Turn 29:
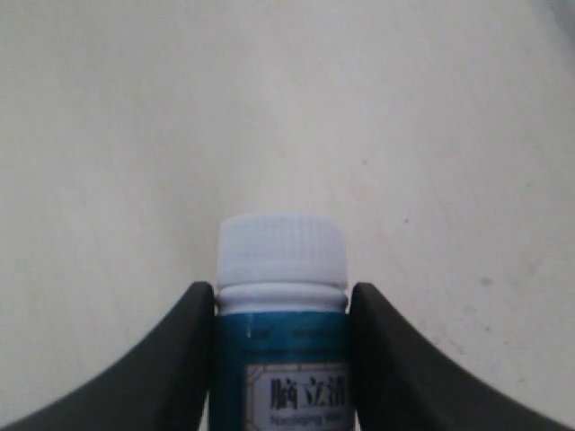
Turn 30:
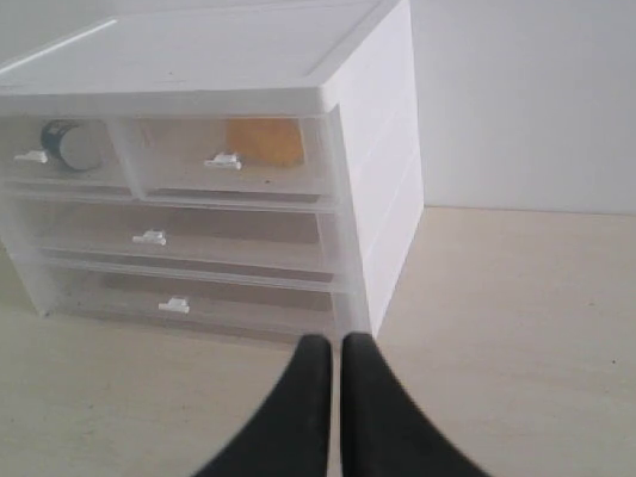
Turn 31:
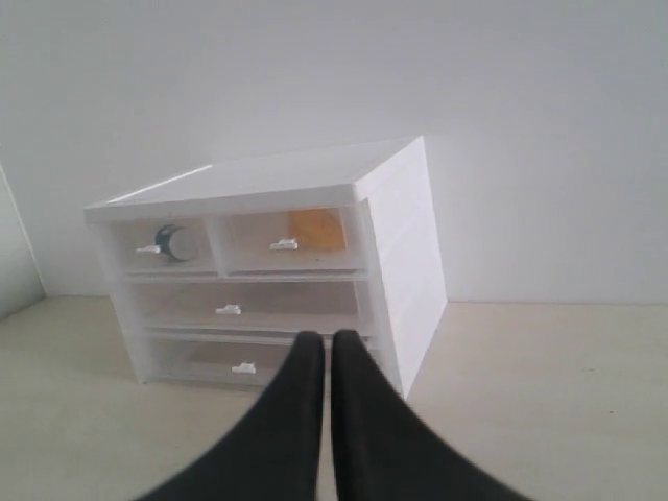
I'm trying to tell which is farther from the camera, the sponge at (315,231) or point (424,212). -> point (424,212)
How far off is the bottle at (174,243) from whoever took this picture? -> 0.575m
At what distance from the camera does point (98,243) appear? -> 0.603m
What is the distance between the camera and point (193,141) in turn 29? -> 0.184m
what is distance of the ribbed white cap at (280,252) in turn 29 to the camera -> 0.100m
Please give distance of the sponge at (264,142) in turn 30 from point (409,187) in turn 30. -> 0.222m
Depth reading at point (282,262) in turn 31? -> 0.527m
